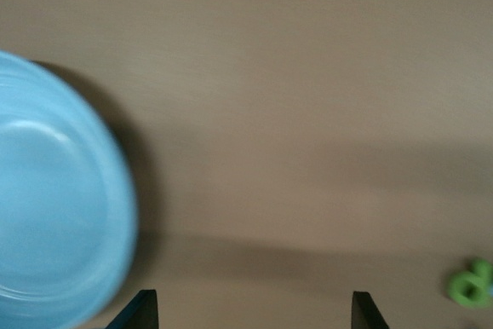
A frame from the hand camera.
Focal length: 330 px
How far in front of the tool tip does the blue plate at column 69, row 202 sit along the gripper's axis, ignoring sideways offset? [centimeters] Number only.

7.5

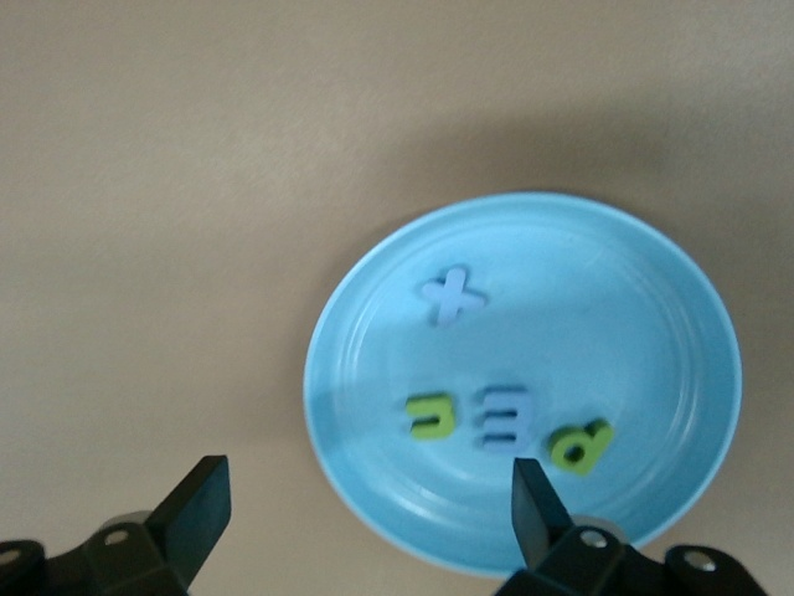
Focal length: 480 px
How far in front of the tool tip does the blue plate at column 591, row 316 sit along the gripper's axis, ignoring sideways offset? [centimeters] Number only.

7.4

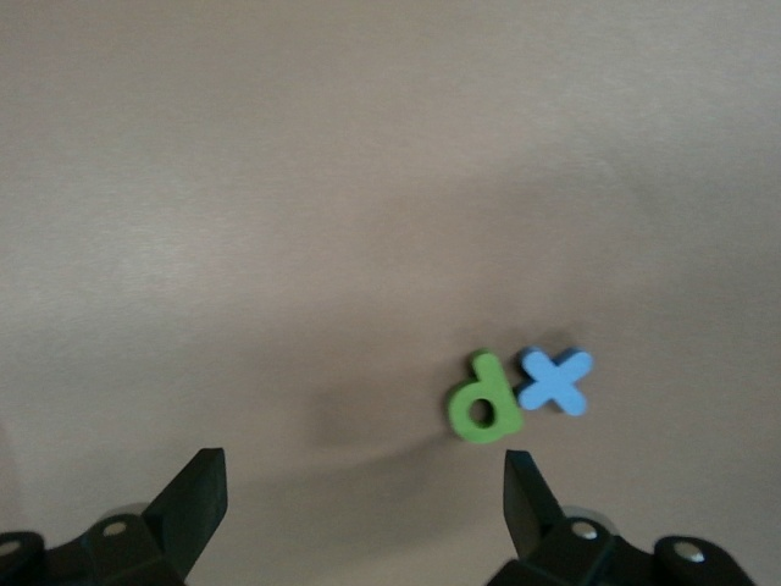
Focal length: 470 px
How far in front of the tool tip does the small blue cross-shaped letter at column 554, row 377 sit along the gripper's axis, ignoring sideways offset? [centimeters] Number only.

0.9

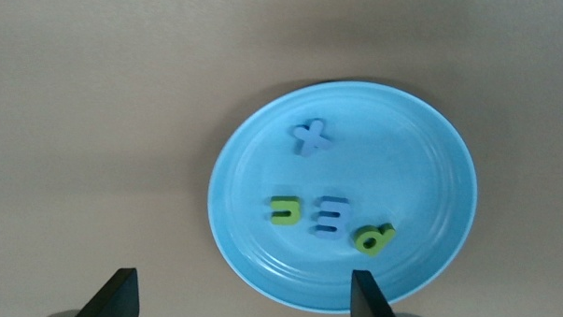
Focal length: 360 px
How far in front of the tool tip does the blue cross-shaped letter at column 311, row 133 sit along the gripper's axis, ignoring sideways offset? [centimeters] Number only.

11.4

